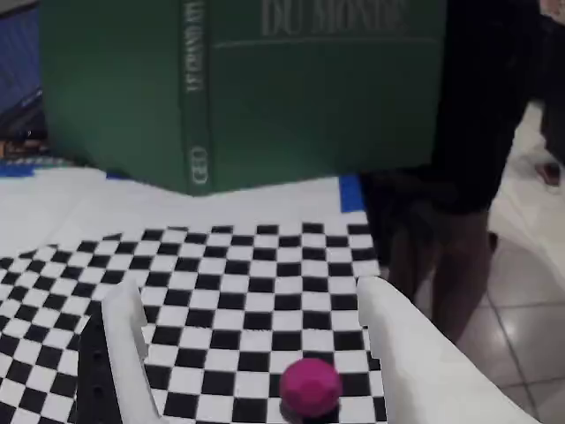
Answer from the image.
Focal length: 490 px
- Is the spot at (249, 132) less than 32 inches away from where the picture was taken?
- Yes.
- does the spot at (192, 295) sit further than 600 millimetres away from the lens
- No.
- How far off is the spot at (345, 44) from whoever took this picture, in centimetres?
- Approximately 45.2 centimetres.
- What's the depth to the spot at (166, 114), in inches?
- Approximately 17.1 inches.
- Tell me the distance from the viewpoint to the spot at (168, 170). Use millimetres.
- Approximately 467 millimetres.
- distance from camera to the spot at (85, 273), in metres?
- Approximately 0.348 metres.
